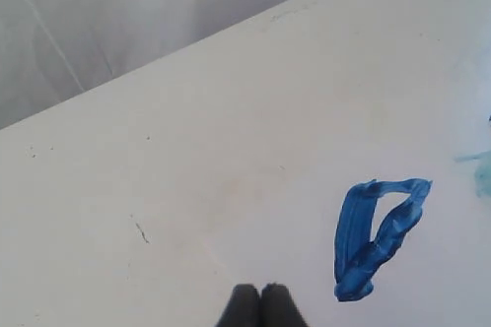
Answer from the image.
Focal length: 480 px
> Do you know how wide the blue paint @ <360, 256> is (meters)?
~0.053 m
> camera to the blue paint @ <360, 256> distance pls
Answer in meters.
~0.390 m
